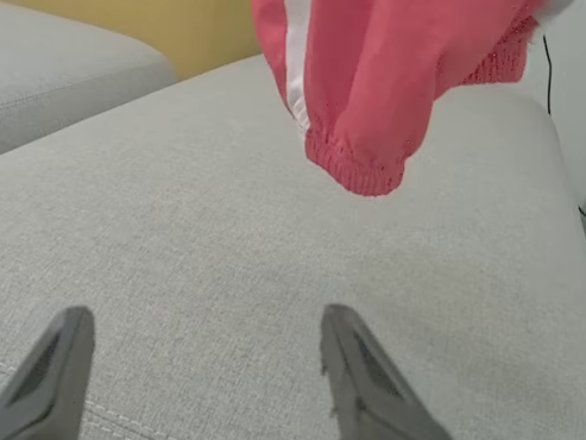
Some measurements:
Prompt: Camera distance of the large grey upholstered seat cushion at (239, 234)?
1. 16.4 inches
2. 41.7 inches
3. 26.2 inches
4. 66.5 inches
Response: 1

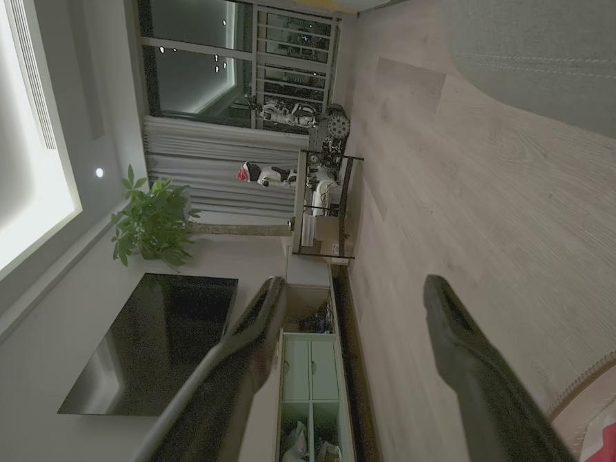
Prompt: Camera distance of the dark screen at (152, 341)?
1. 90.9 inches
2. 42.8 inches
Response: 1

